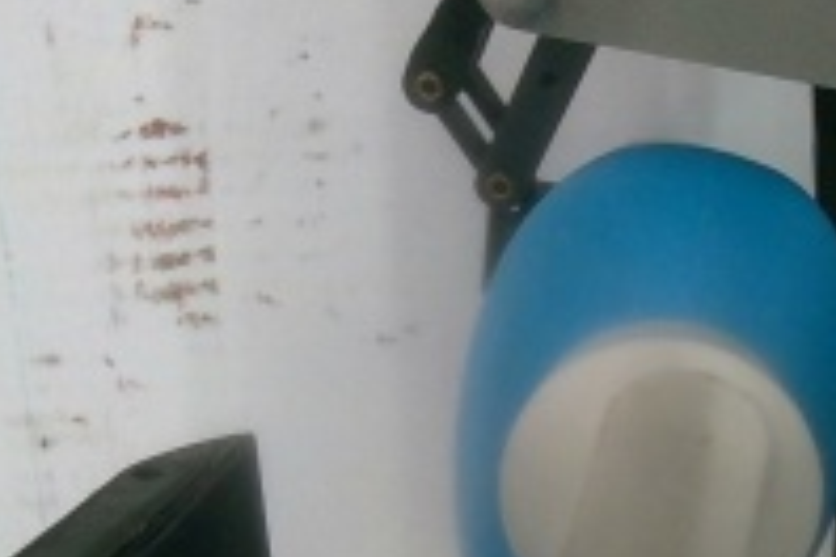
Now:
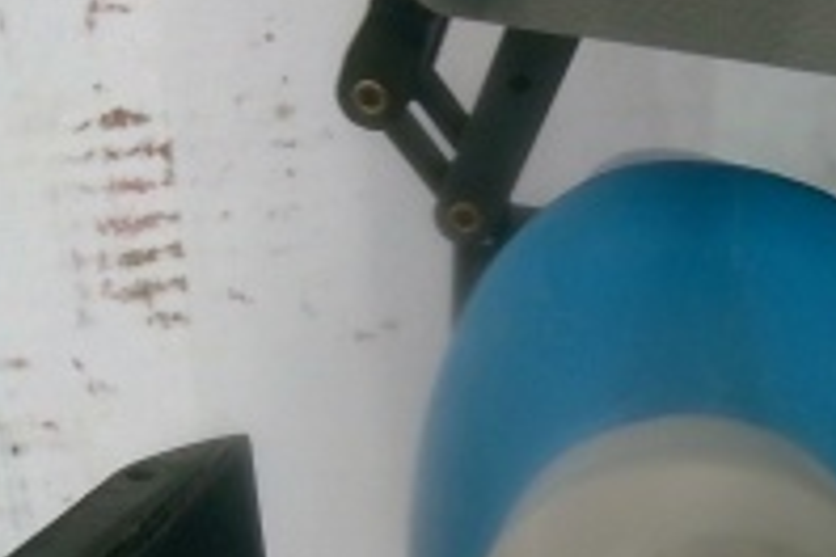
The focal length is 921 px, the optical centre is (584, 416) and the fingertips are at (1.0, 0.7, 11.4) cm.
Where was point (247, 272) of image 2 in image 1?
[275, 276]
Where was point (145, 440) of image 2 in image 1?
[171, 436]
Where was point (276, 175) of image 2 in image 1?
[306, 185]
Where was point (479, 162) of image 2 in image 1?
[512, 143]
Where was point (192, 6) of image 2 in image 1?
[232, 25]
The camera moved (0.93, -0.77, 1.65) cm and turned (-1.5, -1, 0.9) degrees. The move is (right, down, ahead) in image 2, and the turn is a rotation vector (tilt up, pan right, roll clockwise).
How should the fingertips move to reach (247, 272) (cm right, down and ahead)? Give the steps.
In image 1: (275, 276)
Lens distortion: small
With the camera's turn undone = (275, 276) rotated by (1.5, 1, -0.9) degrees = (289, 257)
Disparity in x = 289 - 247 = 42 px
Pixels from centre = 289 - 584 = -295 px
Depth = (focal length * move right - pixels from centre * move ahead) / disparity = (921 * 0.93 - (-295) * 1.65) / 42 = (856.53 - (-486.75)) / 42 = 1343.28 / 42 = 32.0 cm
Right of the camera = (x - centre x) * depth / focal length = (247 - 584) * 32.0 / 921 = -11.7 cm
Down from the camera = (y - centre y) * depth / focal length = (272 - 416) * 32.0 / 921 = -5.0 cm
Offset = (right, down, depth) - fingertips = (-11.7, -5.0, 32.0) - (1.0, 0.7, 11.4) = (-12.7, -5.7, 20.6) cm
Between the fingers? no
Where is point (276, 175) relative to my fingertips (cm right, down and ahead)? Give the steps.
In image 1: (306, 185)
Lens distortion: small
With the camera's turn undone = (306, 185) rotated by (1.5, 1, -0.9) degrees = (318, 165)
Disparity in x = 318 - 276 = 42 px
Pixels from centre = 318 - 584 = -266 px
Depth = (focal length * move right - pixels from centre * move ahead) / disparity = (921 * 0.93 - (-266) * 1.65) / 42 = (856.53 - (-438.9)) / 42 = 1295.43 / 42 = 30.8 cm
Right of the camera = (x - centre x) * depth / focal length = (276 - 584) * 30.8 / 921 = -10.3 cm
Down from the camera = (y - centre y) * depth / focal length = (175 - 416) * 30.8 / 921 = -8.1 cm
Offset = (right, down, depth) - fingertips = (-10.3, -8.1, 30.8) - (1.0, 0.7, 11.4) = (-11.3, -8.8, 19.4) cm
Between the fingers? no
